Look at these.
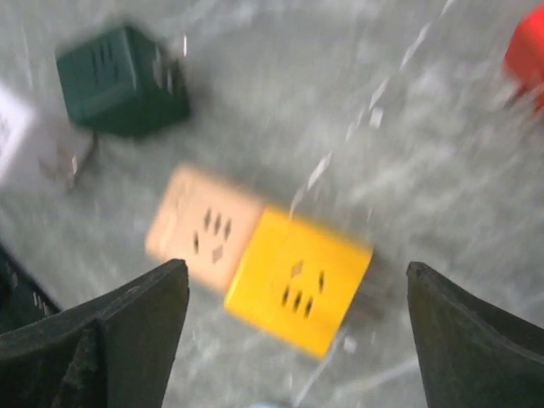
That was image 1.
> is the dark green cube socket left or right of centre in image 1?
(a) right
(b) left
b
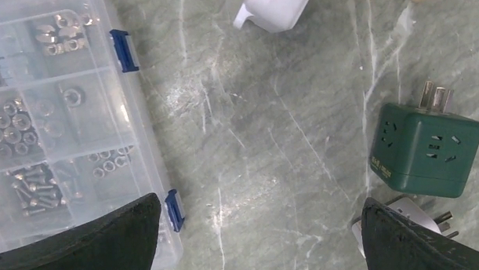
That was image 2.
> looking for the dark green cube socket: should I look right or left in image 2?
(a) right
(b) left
a
